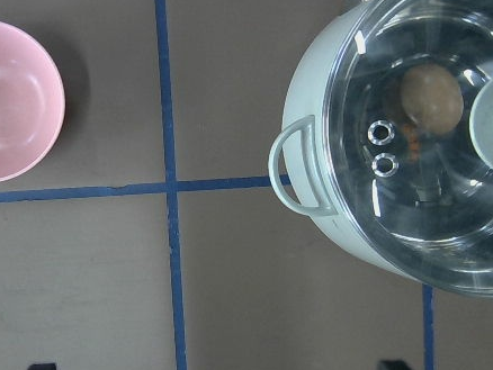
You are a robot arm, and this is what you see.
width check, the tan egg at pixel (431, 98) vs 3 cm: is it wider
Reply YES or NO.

YES

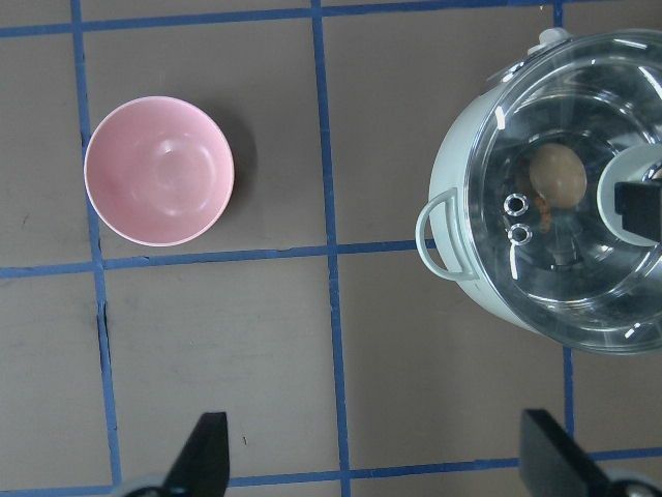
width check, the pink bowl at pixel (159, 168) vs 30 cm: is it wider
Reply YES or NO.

NO

